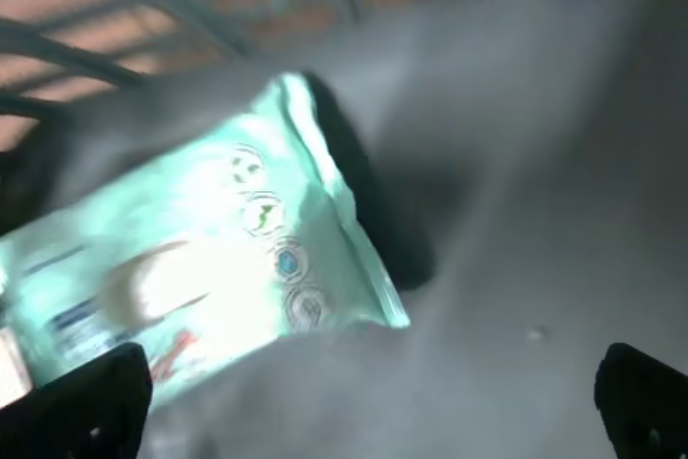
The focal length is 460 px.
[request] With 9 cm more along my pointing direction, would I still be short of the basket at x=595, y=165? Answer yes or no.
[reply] no
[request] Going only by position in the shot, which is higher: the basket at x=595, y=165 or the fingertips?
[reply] the basket at x=595, y=165
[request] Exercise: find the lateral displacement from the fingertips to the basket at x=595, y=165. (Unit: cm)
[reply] 7.3 to the right
